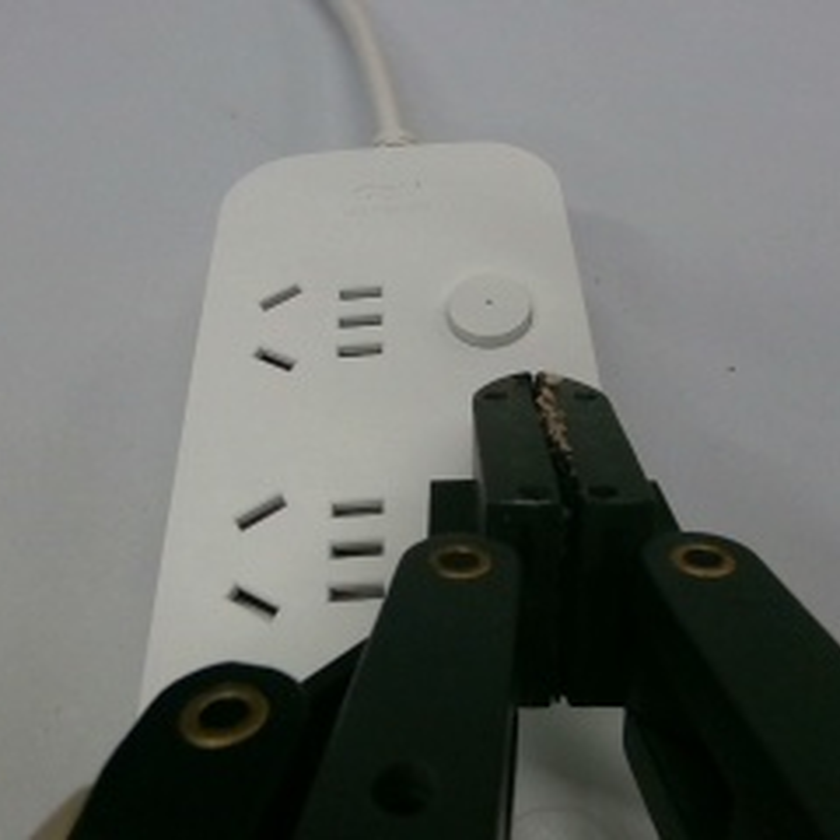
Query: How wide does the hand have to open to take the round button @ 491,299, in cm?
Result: About 1.3 centimeters.
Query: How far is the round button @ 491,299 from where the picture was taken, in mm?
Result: About 127 millimeters.
